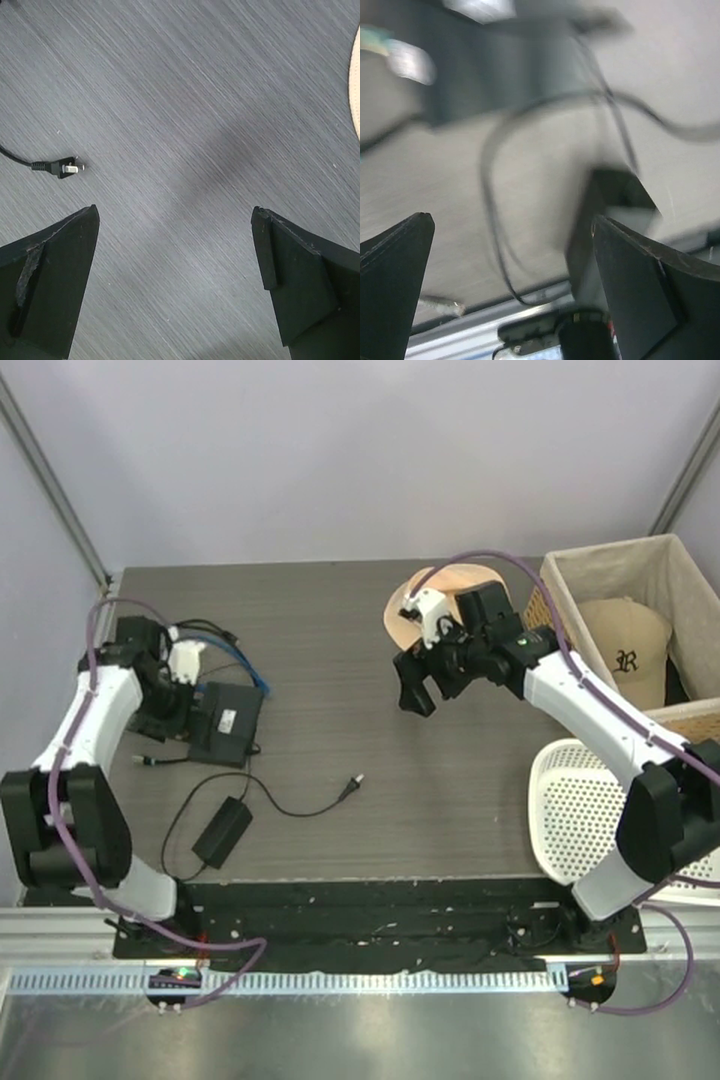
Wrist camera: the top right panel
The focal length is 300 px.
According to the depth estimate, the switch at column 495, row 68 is 159 millimeters from the camera.
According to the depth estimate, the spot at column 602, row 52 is 195 millimeters from the camera.
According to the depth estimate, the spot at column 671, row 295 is 77 millimeters from the camera.
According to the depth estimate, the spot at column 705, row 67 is 212 millimeters from the camera.
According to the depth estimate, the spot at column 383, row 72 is 180 millimeters from the camera.
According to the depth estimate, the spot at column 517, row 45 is 155 millimeters from the camera.
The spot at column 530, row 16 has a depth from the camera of 148 millimeters.
